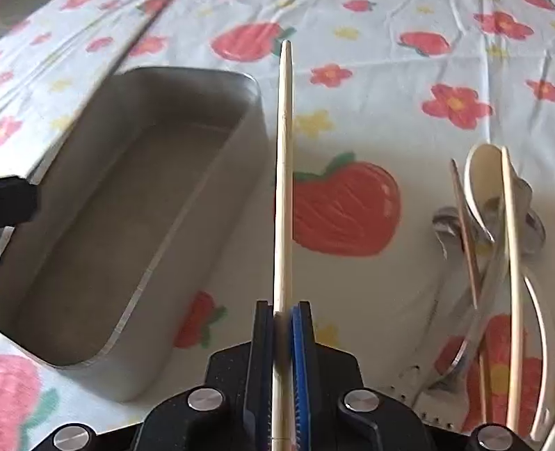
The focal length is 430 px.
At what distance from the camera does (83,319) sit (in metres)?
0.231

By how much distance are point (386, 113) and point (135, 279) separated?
214 millimetres

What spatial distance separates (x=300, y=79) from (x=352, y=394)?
1.012ft

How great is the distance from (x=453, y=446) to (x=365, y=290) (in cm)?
15.4

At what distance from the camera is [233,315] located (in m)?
0.226

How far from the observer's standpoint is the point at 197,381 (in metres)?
0.205

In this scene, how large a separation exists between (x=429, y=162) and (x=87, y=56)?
0.390 m

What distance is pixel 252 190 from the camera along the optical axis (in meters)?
0.277

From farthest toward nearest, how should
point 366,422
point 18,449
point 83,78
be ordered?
point 83,78 → point 18,449 → point 366,422

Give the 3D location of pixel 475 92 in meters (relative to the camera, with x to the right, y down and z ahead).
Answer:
(0.165, -0.110, 0.318)

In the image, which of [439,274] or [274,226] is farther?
[274,226]

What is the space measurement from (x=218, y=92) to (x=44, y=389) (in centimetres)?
22.2

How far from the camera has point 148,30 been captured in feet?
1.470

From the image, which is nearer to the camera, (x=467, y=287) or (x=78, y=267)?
(x=467, y=287)

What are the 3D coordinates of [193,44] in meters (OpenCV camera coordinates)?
(-0.087, -0.185, 0.409)

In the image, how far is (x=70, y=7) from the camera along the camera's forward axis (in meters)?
0.561

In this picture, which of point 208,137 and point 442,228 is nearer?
point 442,228

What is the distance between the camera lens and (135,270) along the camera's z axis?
249 mm

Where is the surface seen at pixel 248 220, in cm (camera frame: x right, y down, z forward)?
(-1.8, -0.3, 26.3)

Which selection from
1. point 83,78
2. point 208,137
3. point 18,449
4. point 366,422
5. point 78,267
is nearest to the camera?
point 366,422

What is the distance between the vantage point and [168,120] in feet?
1.066

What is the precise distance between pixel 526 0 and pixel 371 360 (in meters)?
0.502

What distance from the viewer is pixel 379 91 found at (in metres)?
0.328
